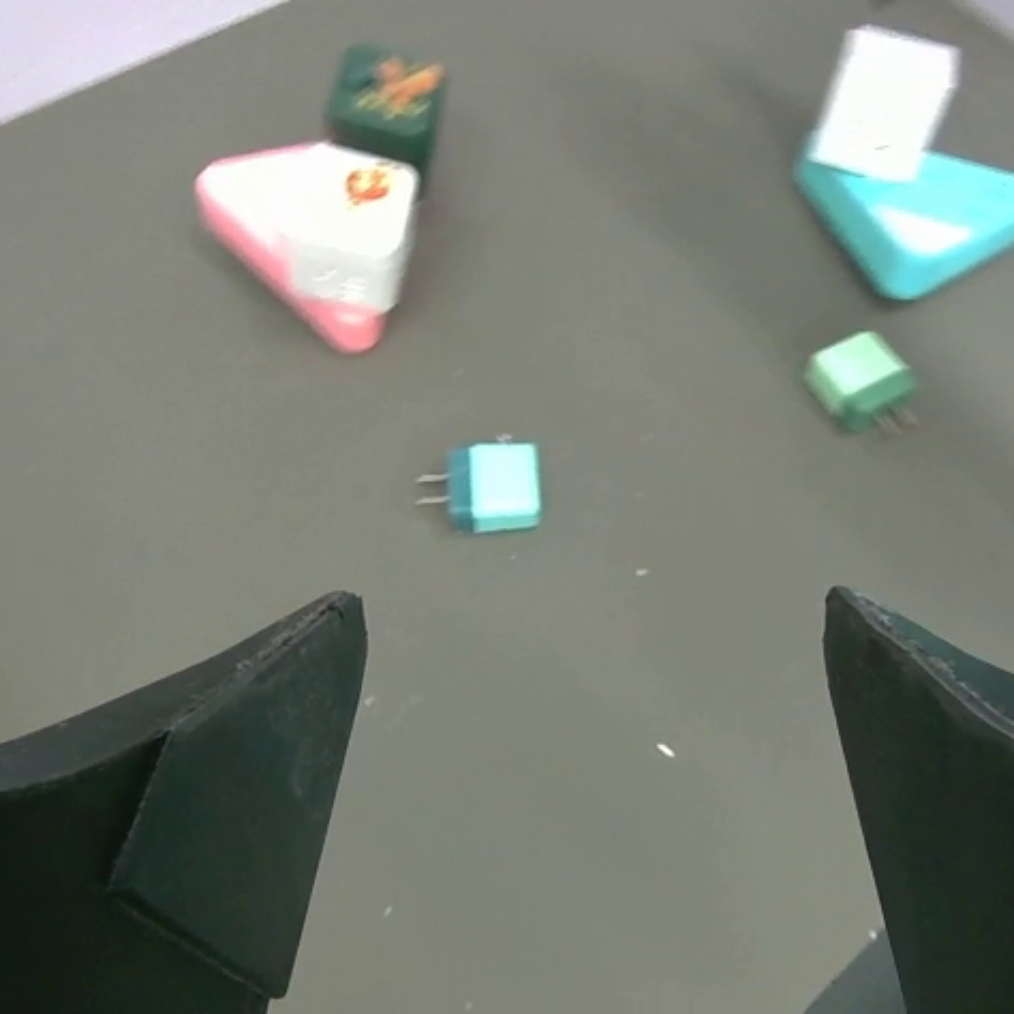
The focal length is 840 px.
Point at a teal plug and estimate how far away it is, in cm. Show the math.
Position in the image: (493, 480)
Edges: (479, 443), (479, 533)
Size in pixels = 533 - 443 = 90 px
True size ≈ 4.6 cm
Depth = focal length × true size / size in pixels = 840 × 4.6 / 90 = 42.9 cm
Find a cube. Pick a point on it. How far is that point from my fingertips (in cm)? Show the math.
Where the fingertips would meet: at (591, 609), depth ≈ 14.9 cm
Cube: at (388, 95), depth ≈ 45.0 cm
Forward = object depth - fingertip depth = 45.0 - 14.9 = 30.1 cm
Right of the fingertips ≈ -10.8 cm
Down from the fingertips ≈ -24.0 cm
Straight-line distance = √(forward² + right² + down²) = √(30.1² + (-10.8)² + (-24.0)²) = 40.0 cm
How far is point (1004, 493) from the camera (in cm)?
46.2
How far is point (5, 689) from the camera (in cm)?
39.4
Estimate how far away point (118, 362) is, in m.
0.474
